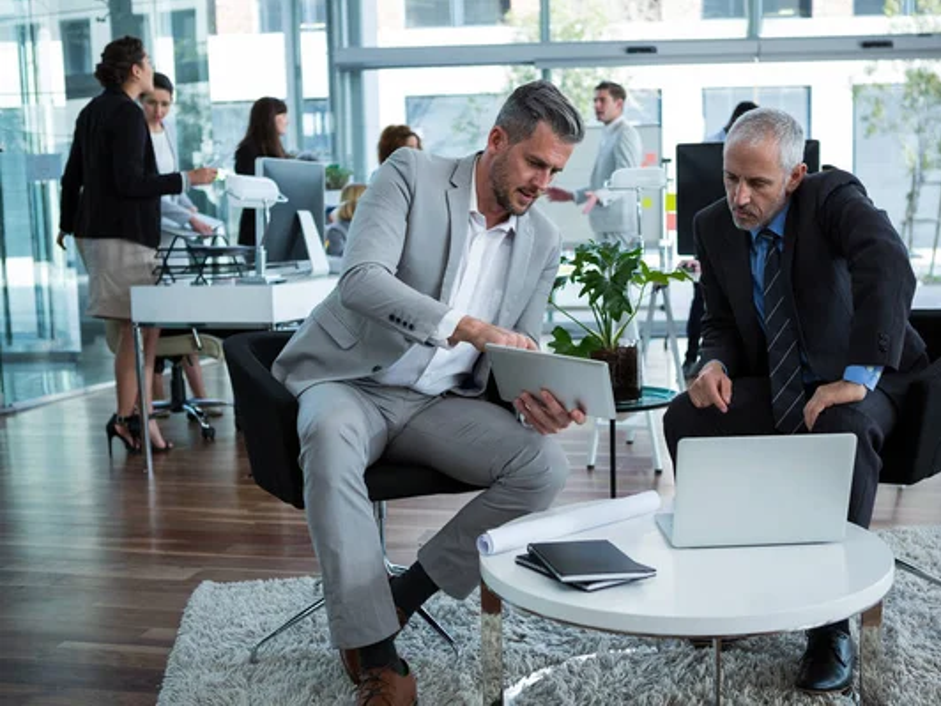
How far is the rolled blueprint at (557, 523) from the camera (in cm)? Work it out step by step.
Edge pixels: (476, 546), (658, 494)
Physical span ≈ 34.3 cm
Apparent span = √((658 - 476)² + (546 - 494)²) = 189 px
Focal length ≈ 1140 px
Distance from the camera = focal length × physical span / apparent span = 1140 × 34.3 / 189 = 206.9 cm
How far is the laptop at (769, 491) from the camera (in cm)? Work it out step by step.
Edge pixels: (657, 517), (848, 511)
Physical span ≈ 32.6 cm
Apparent span = √((848 - 657)² + (517 - 511)²) = 191 px
Distance from the camera = focal length × physical span / apparent span = 1140 × 32.6 / 191 = 194.6 cm
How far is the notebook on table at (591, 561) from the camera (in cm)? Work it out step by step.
Edge pixels: (527, 548), (655, 572)
Physical span ≈ 21.0 cm
Apparent span = √((655 - 527)² + (572 - 548)²) = 130 px
Distance from the camera = focal length × physical span / apparent span = 1140 × 21.0 / 130 = 184.2 cm
